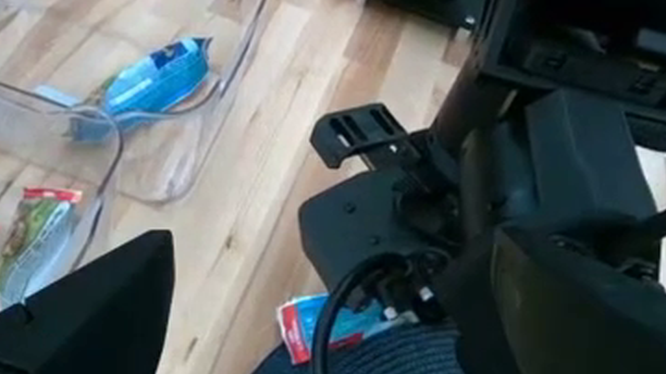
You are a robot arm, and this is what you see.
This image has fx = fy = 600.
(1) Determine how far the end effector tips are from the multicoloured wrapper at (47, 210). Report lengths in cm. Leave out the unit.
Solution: 30.4
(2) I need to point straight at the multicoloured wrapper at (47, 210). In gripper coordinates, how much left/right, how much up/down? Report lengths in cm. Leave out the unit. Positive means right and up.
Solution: (-15.7, -10.4)
